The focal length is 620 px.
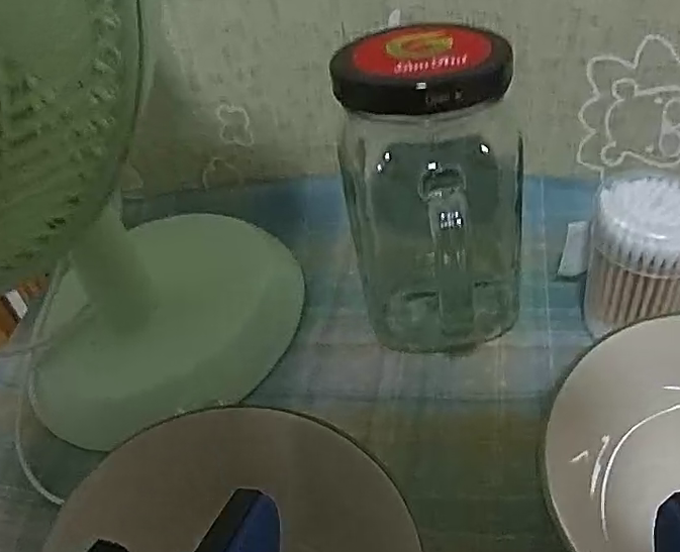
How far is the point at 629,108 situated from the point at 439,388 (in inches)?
7.94

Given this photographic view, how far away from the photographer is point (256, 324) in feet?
1.03

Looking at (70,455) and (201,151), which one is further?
(201,151)

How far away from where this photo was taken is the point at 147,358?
0.996 feet

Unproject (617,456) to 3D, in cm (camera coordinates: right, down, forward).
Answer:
(9.4, 6.2, 19.1)

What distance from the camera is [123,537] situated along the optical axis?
0.624ft

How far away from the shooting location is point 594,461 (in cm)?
18.1

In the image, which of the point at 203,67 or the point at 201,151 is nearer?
the point at 203,67

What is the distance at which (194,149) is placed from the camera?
0.42m

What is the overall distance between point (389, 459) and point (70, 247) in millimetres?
156

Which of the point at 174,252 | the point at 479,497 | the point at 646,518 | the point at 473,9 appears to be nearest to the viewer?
the point at 646,518

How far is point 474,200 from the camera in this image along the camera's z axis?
0.23m

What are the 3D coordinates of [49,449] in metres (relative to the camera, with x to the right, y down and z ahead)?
(-0.157, 0.085, 0.295)

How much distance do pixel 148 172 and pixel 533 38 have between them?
277mm

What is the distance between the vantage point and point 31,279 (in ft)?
0.72

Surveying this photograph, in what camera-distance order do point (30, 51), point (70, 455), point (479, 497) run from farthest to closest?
point (70, 455)
point (479, 497)
point (30, 51)

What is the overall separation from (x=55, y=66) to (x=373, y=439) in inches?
7.76

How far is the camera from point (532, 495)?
0.752ft

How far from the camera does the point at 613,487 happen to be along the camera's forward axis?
18.8 centimetres

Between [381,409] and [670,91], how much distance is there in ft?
0.80

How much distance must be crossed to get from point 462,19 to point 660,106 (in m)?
0.13

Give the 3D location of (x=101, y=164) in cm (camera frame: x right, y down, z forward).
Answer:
(-7.7, -3.6, 18.7)

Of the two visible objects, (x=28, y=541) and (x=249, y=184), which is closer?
(x=28, y=541)
